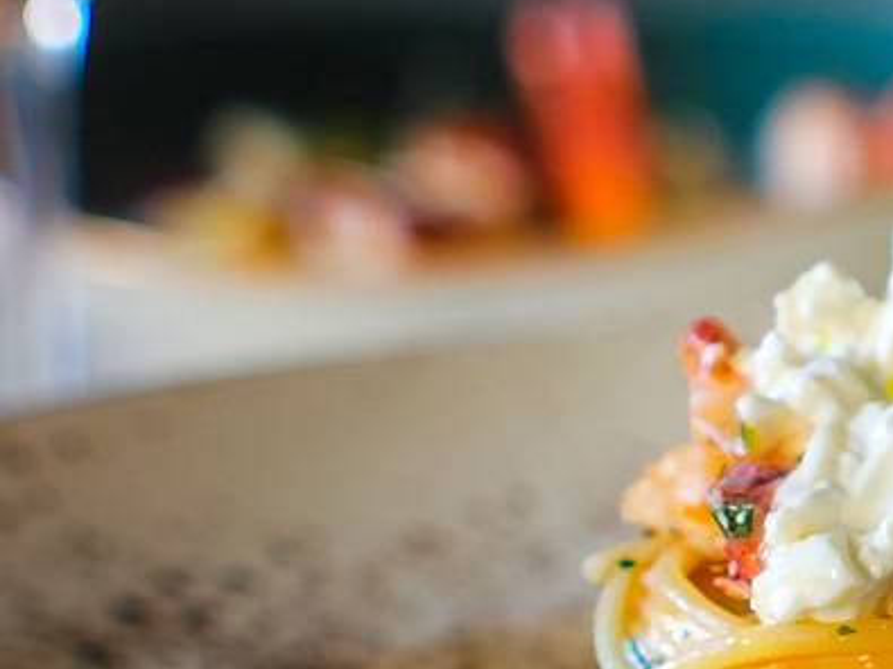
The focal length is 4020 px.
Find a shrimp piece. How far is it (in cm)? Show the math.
Pixel: (706, 446)
Edges: (670, 532), (724, 326)
Size in the image = √((724 - 670)² + (532 - 326)²) = 213 px
True size ≈ 1.9 cm
Distance from the camera = focal length · true size / size in the image = 4020 · 1.9 / 213 = 35.9 cm
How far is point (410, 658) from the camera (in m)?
0.411
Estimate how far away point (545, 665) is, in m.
0.414
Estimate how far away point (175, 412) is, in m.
0.427
